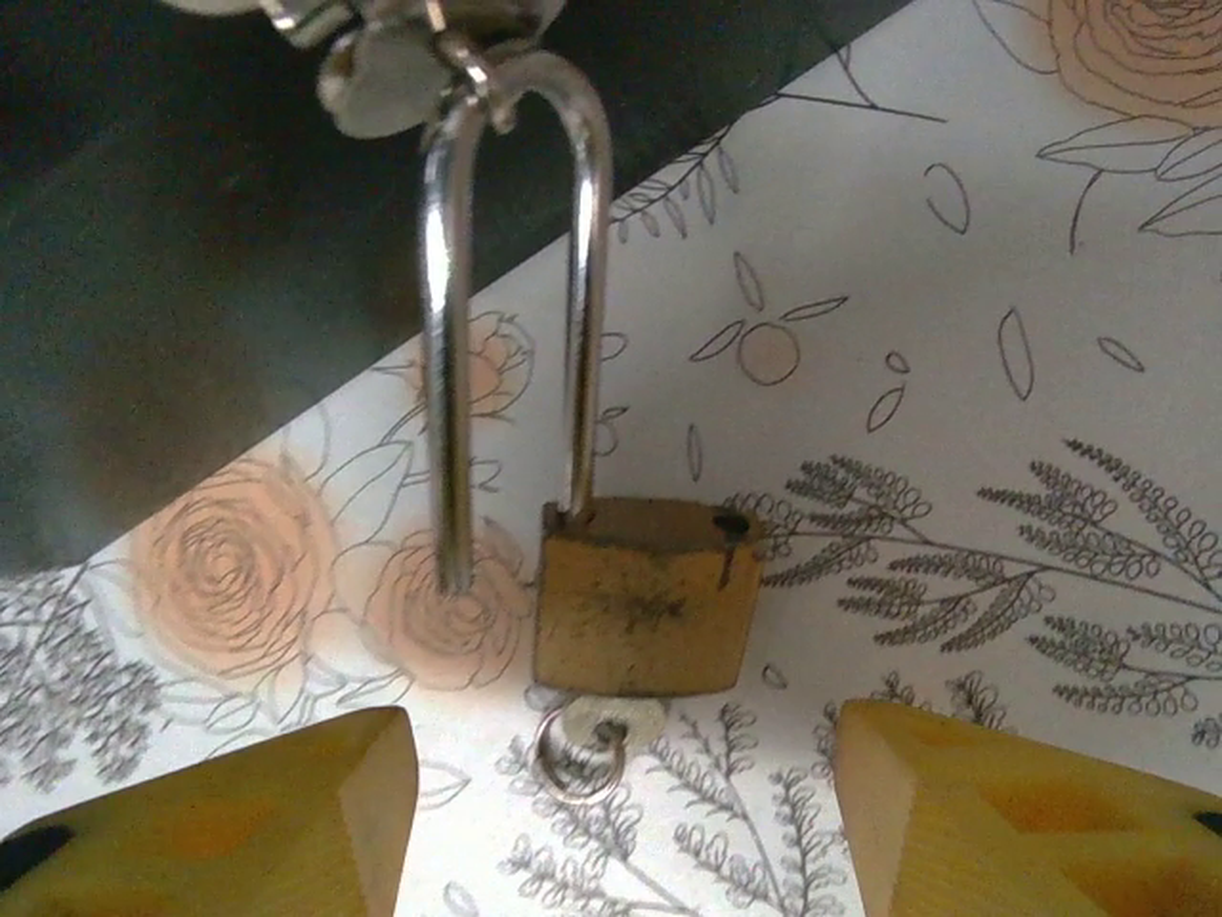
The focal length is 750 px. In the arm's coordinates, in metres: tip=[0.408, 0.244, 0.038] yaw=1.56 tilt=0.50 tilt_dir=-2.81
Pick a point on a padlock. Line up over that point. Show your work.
Padlock: at (640, 598)
Going straight down, the gripper lands at: (637, 718)
Gap right in the image ≈ 0.002 m
Gap up in the image ≈ 0.017 m
Image right, in the arm's axes = (cos(yaw), sin(yaw)) = (cos(1.56), sin(1.56)) = (0.011, 1.000)
Image up, in the arm's axes = (-sin(yaw), cos(yaw)) = (-1.000, 0.011)
Move = gap right × image right + gap up × image up = 0.002 × (0.011, 1.000) + 0.017 × (-1.000, 0.011) = (-0.017, 0.002) m
Goal = tip + move = (0.408, 0.244) + (-0.017, 0.002) = (0.391, 0.246) m
Distance to move = √((-0.017)² + 0.002²) = 0.017 m
Lined up to begin with (within 0.02 m)? 0.017 < 0.02, so yes
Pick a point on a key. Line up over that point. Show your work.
Key: at (577, 734)
Going straight down, the gripper lands at: (637, 718)
Gap right in the image ≈ -0.012 m
Gap up in the image ≈ -0.008 m
Image right, in the arm's axes = (cos(yaw), sin(yaw)) = (cos(1.56), sin(1.56)) = (0.011, 1.000)
Image up, in the arm's axes = (-sin(yaw), cos(yaw)) = (-1.000, 0.011)
Move = gap right × image right + gap up × image up = -0.012 × (0.011, 1.000) + (-0.008) × (-1.000, 0.011) = (0.008, -0.012) m
Goal = tip + move = (0.408, 0.244) + (0.008, -0.012) = (0.416, 0.232) m
Distance to move = √(0.008² + (-0.012)²) = 0.014 m
Lined up to begin with (within 0.02 m)? 0.014 < 0.02, so yes
